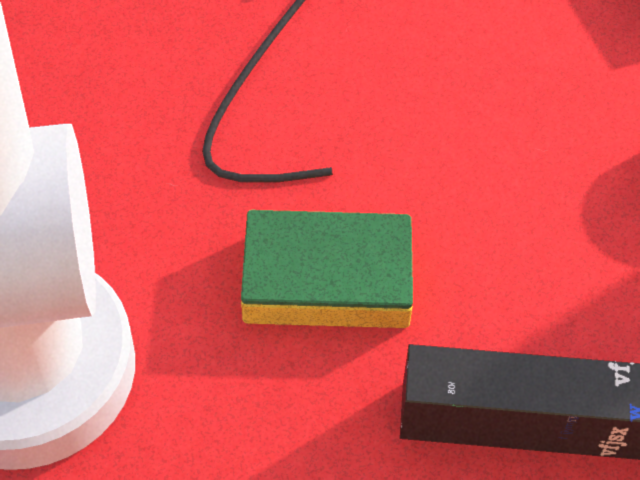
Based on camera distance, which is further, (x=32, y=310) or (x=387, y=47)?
(x=387, y=47)

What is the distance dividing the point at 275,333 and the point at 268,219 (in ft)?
0.24

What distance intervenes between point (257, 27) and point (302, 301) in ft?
0.86

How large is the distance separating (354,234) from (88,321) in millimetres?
175

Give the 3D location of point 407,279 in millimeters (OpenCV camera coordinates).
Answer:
(54, 25, 777)

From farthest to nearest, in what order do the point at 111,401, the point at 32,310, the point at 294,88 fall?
the point at 294,88 > the point at 111,401 > the point at 32,310

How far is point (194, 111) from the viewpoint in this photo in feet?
2.92

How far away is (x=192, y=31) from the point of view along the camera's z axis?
0.93 m

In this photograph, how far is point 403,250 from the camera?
789 millimetres

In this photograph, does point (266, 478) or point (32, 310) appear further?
point (266, 478)

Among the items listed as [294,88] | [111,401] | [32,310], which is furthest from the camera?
[294,88]

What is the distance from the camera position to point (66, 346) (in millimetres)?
712

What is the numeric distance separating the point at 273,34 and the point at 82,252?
0.34 meters

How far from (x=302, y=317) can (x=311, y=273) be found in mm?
28

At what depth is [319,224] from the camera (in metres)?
0.80

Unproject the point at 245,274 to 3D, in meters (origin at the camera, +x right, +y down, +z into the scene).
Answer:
(-0.046, 0.021, 0.778)

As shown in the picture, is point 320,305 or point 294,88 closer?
point 320,305

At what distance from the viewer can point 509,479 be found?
0.74 m

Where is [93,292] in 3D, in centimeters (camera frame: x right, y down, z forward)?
(-12.1, 2.8, 66.9)

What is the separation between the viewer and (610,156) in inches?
34.36

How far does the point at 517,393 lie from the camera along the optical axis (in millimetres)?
711

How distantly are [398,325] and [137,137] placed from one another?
235mm

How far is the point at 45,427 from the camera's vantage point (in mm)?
712
